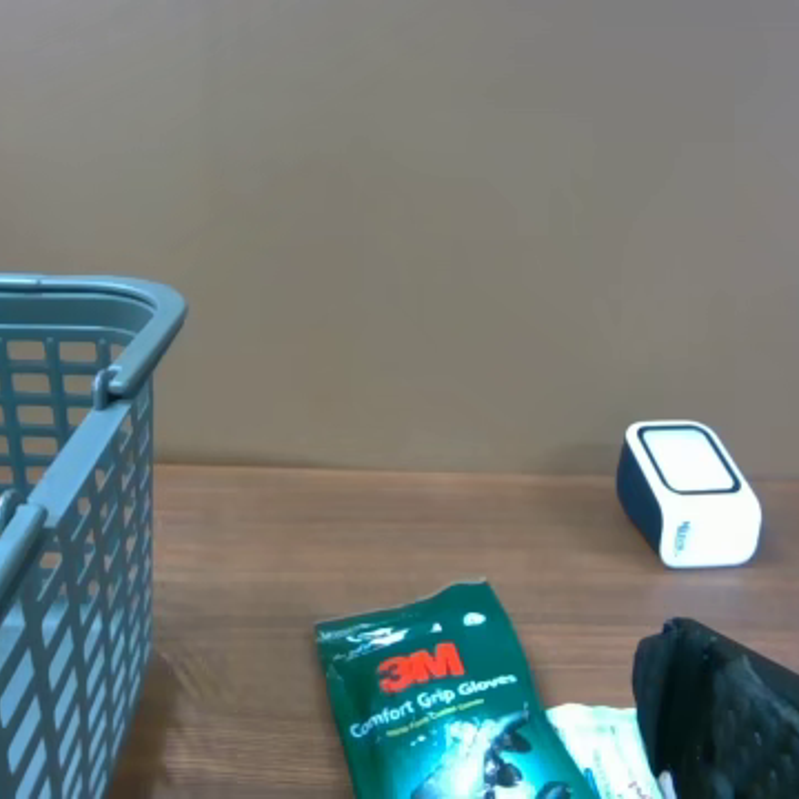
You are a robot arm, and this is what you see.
### When the small white box scanner seen at (x=686, y=491) is moved to the crinkled green glove packet seen at (x=449, y=735), is the motion up or down in the image?
[1] down
[2] up
1

### Pick right or left: which side of the crinkled green glove packet seen at (x=449, y=735) is the small white box scanner seen at (x=686, y=491) on in the image?
[1] left
[2] right
2

### Does the small white box scanner seen at (x=686, y=491) measure wider than 7.6 centimeters?
[1] Yes
[2] No
1

